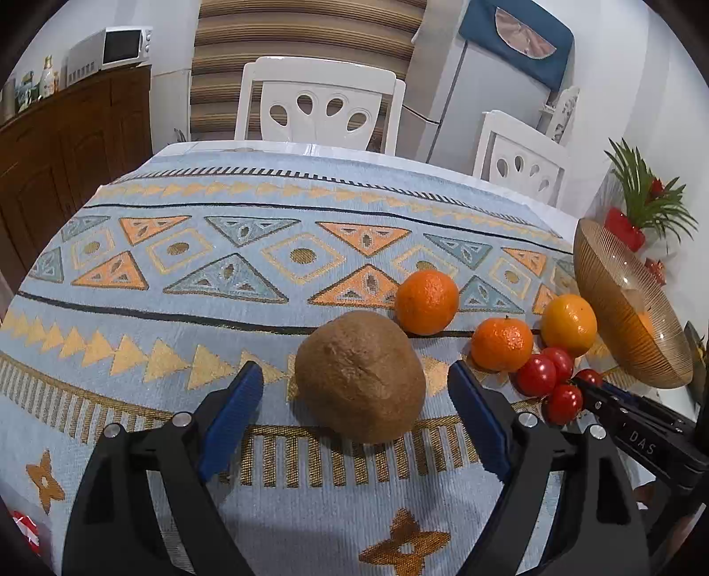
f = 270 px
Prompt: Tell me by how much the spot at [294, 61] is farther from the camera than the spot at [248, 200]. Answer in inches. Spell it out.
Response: Seven inches

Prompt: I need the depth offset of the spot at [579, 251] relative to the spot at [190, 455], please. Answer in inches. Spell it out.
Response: Six inches

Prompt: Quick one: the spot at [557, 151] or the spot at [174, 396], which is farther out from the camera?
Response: The spot at [557, 151]

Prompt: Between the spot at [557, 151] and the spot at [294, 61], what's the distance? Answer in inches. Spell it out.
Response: Twenty-nine inches

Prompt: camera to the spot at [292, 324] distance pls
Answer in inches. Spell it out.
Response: Six inches

